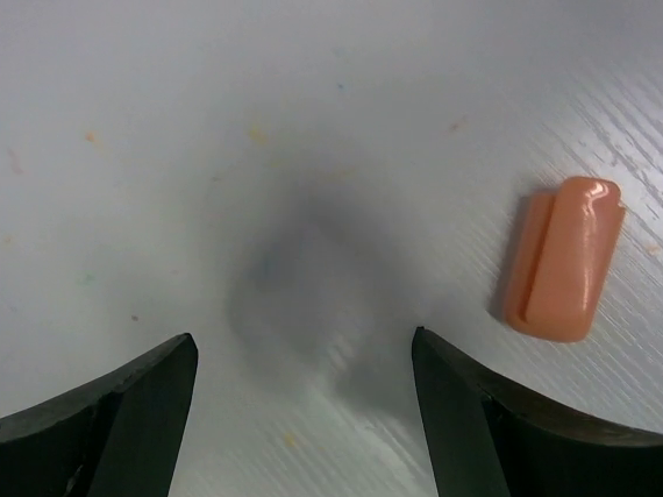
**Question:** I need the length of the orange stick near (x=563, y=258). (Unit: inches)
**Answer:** 1.8 in

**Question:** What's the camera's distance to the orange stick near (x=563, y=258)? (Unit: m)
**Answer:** 0.124 m

